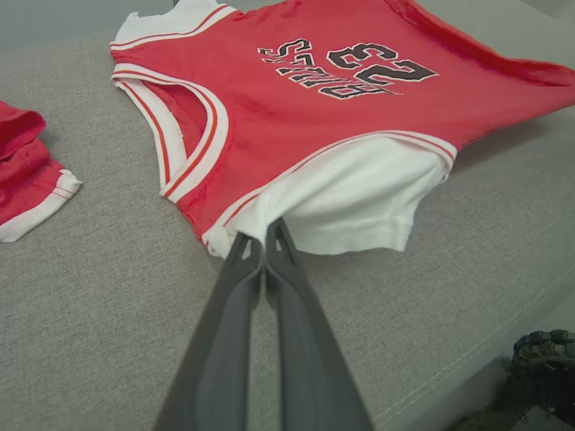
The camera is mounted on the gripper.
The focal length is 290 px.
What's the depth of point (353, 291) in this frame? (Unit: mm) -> Roughly 215 mm from the viewpoint.
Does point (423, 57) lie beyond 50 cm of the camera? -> No.
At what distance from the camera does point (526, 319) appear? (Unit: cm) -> Approximately 24.0 cm.
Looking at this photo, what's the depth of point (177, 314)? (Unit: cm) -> Estimated at 18.5 cm.
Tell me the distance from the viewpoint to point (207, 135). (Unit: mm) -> I'd say 232 mm.
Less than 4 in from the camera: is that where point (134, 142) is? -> No.
